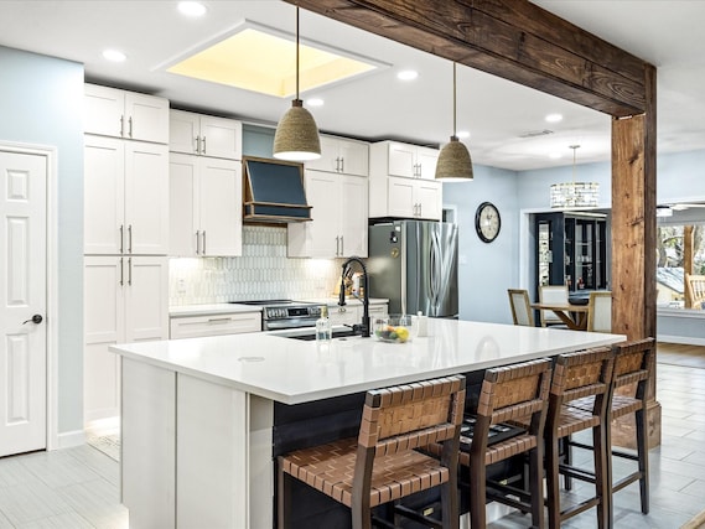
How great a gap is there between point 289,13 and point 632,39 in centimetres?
213

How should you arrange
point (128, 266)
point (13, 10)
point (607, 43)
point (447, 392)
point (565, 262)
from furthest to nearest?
point (565, 262) → point (128, 266) → point (607, 43) → point (13, 10) → point (447, 392)

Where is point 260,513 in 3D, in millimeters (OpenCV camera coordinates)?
(-323, 877, 2173)

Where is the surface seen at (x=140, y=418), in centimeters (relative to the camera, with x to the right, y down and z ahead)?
(-93, 67, 269)

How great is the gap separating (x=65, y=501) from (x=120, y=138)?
8.62 ft

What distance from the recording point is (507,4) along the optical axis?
3.22 meters

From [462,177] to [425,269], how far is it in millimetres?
2935

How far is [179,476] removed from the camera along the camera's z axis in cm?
243

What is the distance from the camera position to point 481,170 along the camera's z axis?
8901 millimetres

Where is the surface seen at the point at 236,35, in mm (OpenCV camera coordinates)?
(-753, -1481, 3984)

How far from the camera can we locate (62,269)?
415 cm

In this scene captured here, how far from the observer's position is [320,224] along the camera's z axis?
20.6 feet

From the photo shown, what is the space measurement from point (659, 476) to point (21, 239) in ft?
13.9

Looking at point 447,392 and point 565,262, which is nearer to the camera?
point 447,392

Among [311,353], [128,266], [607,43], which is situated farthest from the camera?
[128,266]

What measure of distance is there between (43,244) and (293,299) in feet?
9.14

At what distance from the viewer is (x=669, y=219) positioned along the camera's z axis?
1013cm

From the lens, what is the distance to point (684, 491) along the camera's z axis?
349cm

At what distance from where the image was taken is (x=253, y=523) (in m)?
2.15

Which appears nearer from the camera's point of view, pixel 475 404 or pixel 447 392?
pixel 447 392

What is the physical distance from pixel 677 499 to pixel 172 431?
268 centimetres

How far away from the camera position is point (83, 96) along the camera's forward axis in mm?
4275

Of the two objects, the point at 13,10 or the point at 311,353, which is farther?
the point at 13,10
